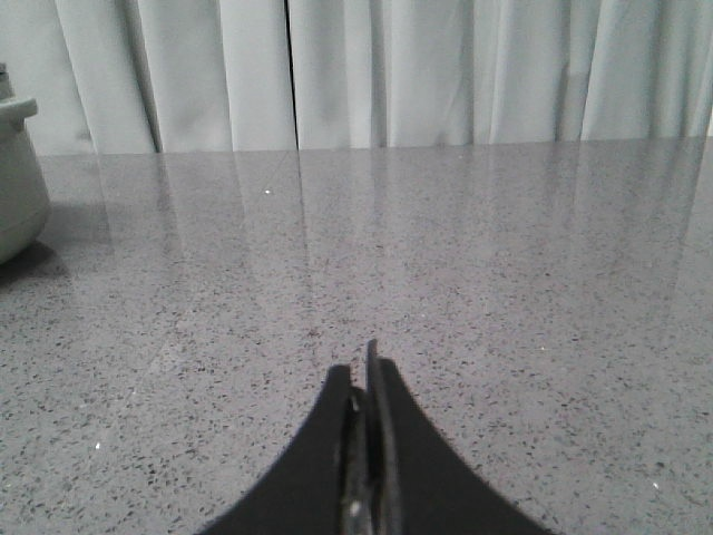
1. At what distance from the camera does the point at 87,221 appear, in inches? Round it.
Roughly 20 in
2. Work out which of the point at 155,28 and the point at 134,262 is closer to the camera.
The point at 134,262
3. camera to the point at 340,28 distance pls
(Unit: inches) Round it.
Roughly 28 in
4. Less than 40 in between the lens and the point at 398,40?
Yes
